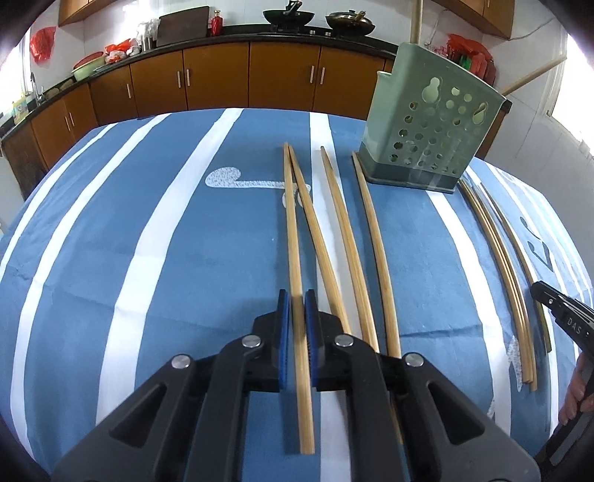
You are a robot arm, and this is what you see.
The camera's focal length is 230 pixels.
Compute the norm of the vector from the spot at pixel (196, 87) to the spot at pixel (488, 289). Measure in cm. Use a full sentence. The segment joining the spot at pixel (196, 87) and the spot at pixel (488, 289) has a length of 144.6 cm.
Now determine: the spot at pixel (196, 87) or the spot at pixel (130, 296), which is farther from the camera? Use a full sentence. Between the spot at pixel (130, 296) and the spot at pixel (196, 87), the one that lies farther from the camera is the spot at pixel (196, 87).
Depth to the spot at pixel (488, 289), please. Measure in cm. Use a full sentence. Relative to the camera, the spot at pixel (488, 289) sits at a depth of 14.4 cm.
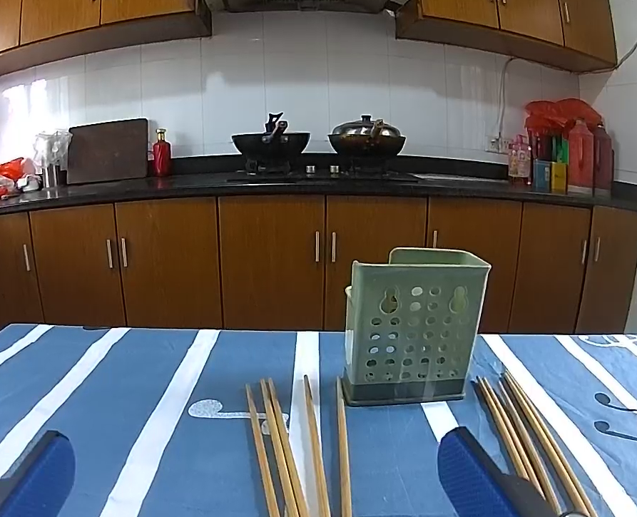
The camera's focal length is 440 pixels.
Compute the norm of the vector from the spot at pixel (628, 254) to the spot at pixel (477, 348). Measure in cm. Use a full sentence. The segment joining the spot at pixel (628, 254) and the spot at pixel (477, 348) has a length of 169.4 cm.
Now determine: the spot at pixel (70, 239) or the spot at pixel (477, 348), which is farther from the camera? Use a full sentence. Between the spot at pixel (477, 348) and the spot at pixel (70, 239), the one that lies farther from the camera is the spot at pixel (70, 239).
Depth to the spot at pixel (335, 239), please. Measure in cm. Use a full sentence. Relative to the camera, the spot at pixel (335, 239) sits at a depth of 155.2 cm.
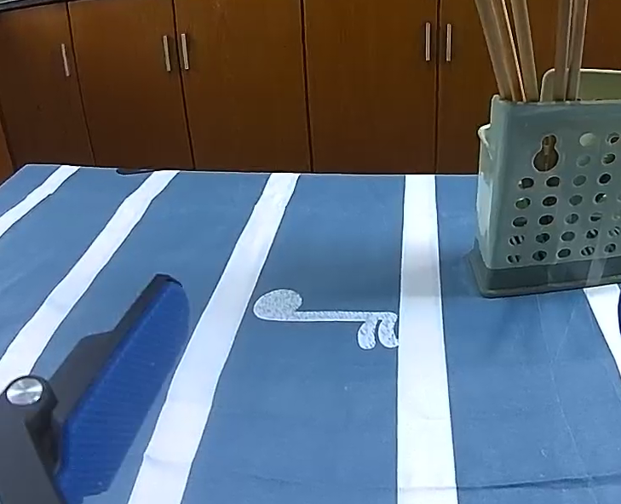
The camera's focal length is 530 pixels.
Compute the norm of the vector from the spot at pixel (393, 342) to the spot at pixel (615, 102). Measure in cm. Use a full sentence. The segment joining the spot at pixel (393, 342) and the spot at pixel (615, 102) has a length of 19.6 cm.
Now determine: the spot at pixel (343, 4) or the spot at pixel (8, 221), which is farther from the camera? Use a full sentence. Between the spot at pixel (8, 221) and the spot at pixel (343, 4), the one that lies farther from the camera is the spot at pixel (343, 4).
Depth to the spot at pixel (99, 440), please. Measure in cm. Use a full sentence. Relative to the camera, the spot at pixel (99, 440) sits at a depth of 8.5 cm.
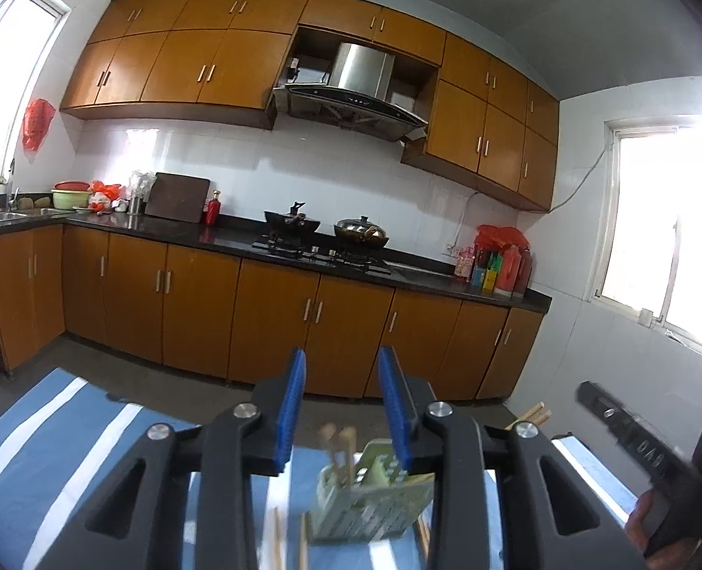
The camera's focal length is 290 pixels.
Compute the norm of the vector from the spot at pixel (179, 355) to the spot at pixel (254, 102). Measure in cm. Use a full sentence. The segment joining the spot at pixel (179, 355) and the spot at pixel (254, 102) has a length of 138.0 cm.
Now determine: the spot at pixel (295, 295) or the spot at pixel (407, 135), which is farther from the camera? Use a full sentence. Between the spot at pixel (407, 135) and the spot at pixel (295, 295), the one that lies farther from the camera is the spot at pixel (407, 135).
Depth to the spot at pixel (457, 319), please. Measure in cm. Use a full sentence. Relative to the camera, the spot at pixel (457, 319) sits at a depth of 154.6 cm.
